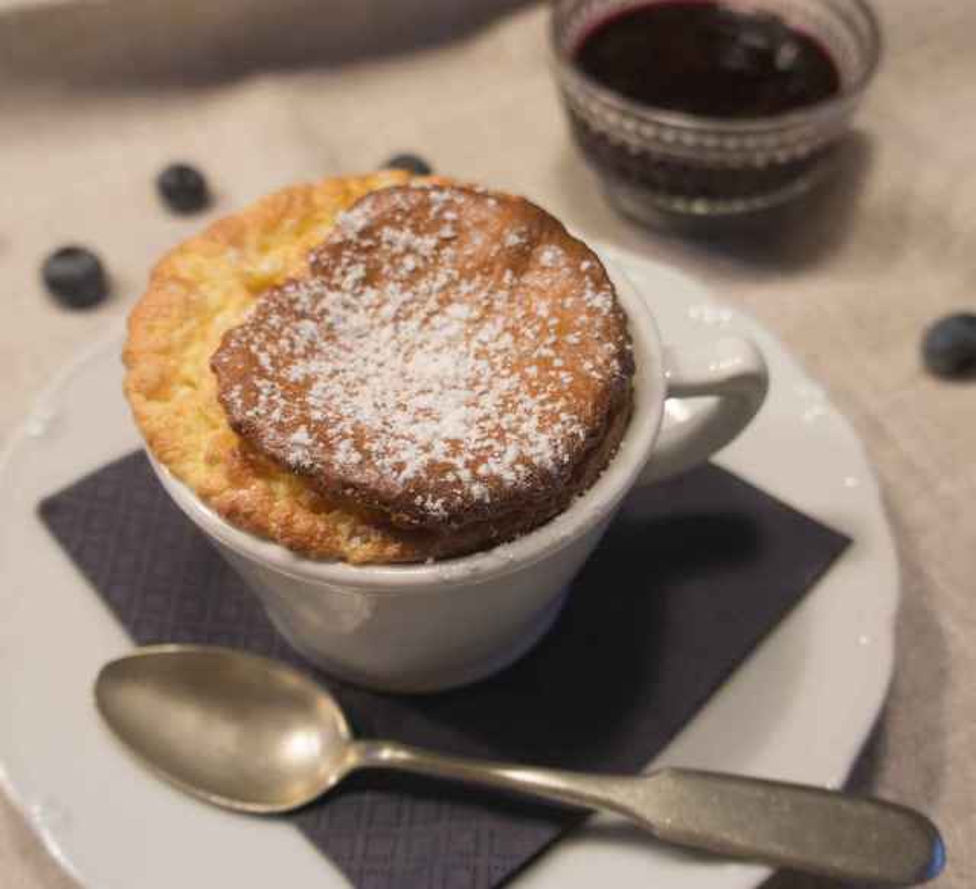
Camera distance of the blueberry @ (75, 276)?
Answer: 366 mm
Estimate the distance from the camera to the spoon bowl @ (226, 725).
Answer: 261 mm
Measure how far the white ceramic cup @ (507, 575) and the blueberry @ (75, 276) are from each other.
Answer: 173 mm
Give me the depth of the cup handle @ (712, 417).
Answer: 271 mm
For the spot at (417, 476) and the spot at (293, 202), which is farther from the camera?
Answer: the spot at (293, 202)
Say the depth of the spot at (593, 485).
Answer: 242 mm
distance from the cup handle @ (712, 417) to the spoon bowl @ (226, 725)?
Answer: 97 mm
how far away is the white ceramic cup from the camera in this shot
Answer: 237 mm
